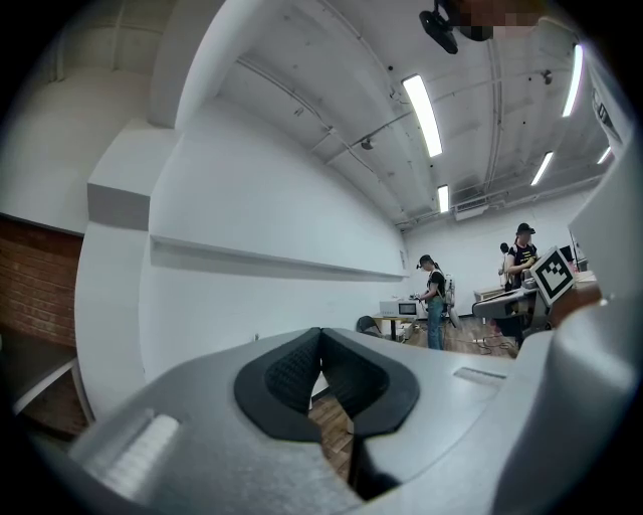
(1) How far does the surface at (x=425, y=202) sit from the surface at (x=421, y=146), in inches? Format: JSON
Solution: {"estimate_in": 80.8}
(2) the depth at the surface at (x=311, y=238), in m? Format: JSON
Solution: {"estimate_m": 1.550}
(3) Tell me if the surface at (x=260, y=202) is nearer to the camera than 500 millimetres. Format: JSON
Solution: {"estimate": false}
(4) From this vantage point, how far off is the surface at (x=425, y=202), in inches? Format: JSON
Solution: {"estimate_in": 143.8}
